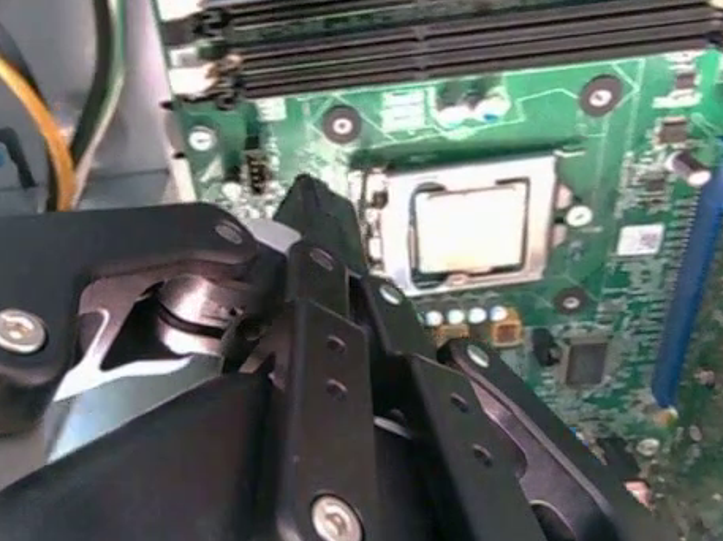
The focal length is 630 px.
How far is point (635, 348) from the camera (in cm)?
23.3
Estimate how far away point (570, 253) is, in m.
0.212
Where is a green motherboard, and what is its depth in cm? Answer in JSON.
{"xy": [537, 105], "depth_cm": 18.5}
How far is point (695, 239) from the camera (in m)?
0.201
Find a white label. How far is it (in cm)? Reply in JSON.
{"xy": [639, 239], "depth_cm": 20.7}
